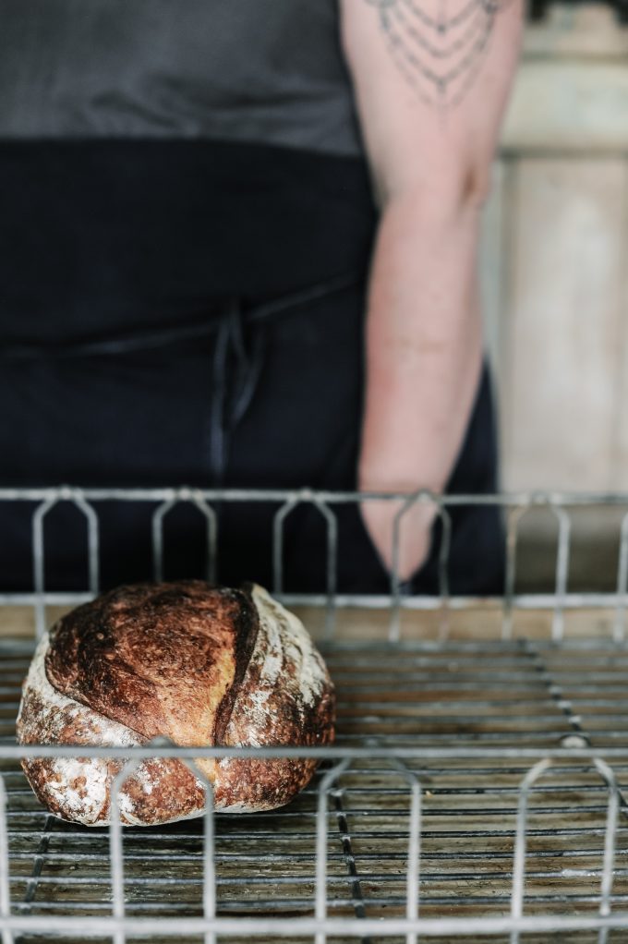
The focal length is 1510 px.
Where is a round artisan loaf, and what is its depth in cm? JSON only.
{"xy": [173, 696], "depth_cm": 103.6}
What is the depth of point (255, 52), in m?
1.473
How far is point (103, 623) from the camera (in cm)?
108.9
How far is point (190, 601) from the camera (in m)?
1.107
